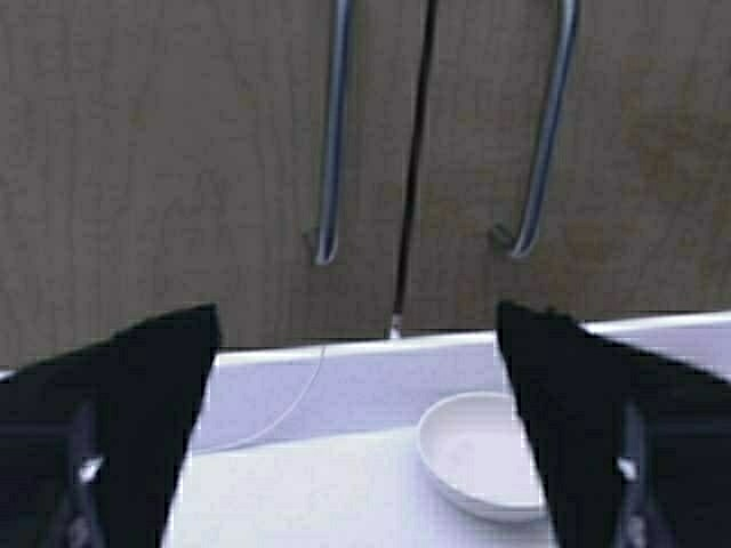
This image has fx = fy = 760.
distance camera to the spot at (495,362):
73 centimeters.
